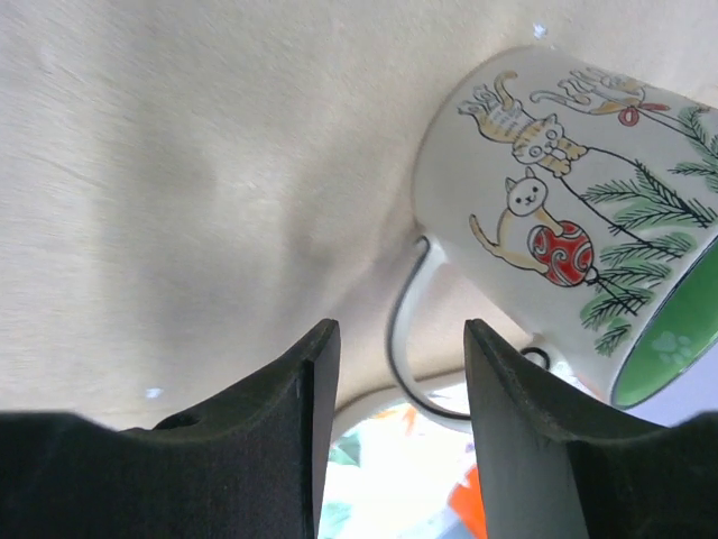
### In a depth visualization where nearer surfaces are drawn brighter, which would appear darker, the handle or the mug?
the handle

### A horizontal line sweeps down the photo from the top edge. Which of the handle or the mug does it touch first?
the mug

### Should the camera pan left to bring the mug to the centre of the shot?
no

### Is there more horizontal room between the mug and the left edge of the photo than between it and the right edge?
yes

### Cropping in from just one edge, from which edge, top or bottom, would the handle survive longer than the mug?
top

